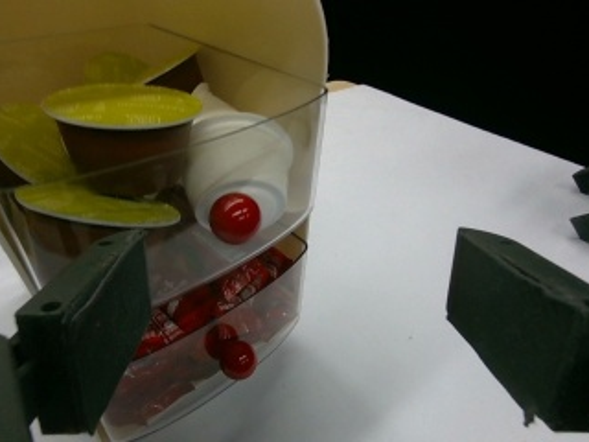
[INFO] estimated depth of the white capsule at (242, 170): 14.5 centimetres
[INFO] estimated depth of the red knob at (234, 220): 12.6 centimetres
[INFO] estimated depth of pixel (91, 323): 6.7 centimetres
[INFO] estimated depth of pixel (363, 74): 136.3 centimetres
[INFO] estimated depth of pixel (277, 199): 15.9 centimetres
